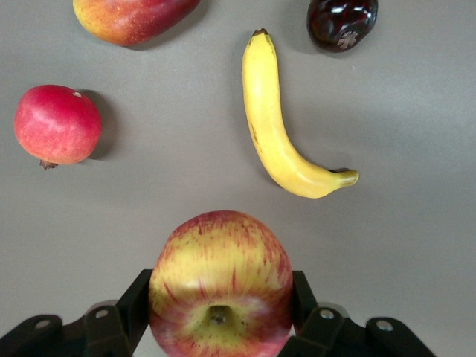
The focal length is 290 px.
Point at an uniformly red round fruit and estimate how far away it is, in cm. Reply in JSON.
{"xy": [56, 124], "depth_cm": 26.5}
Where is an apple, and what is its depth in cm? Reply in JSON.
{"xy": [219, 261], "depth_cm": 12.3}
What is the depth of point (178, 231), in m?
0.145
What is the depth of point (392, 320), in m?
0.103
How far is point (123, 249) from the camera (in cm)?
38.2
